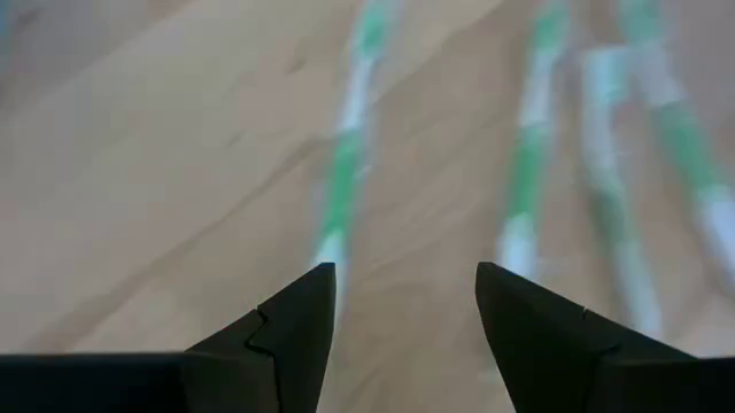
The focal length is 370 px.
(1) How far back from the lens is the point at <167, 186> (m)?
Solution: 0.168
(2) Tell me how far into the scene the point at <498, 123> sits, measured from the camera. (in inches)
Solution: 8.1
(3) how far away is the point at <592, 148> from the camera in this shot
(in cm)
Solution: 21.4
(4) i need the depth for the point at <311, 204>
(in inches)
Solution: 7.1
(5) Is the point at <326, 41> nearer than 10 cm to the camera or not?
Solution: no
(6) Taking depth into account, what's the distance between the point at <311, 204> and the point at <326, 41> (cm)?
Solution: 8.7
